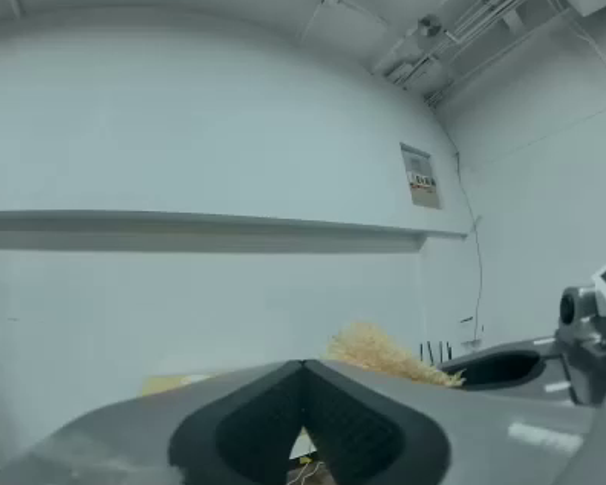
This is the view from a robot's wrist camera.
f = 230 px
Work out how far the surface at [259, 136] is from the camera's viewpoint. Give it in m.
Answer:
1.148 meters
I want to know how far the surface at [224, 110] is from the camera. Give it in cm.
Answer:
108.8 centimeters
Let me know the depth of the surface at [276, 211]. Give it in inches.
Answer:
43.9 inches
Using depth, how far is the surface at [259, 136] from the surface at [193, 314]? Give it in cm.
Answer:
96.6 centimeters
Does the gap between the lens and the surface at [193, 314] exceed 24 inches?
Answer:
yes
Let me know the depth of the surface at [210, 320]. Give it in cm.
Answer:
103.8 centimeters
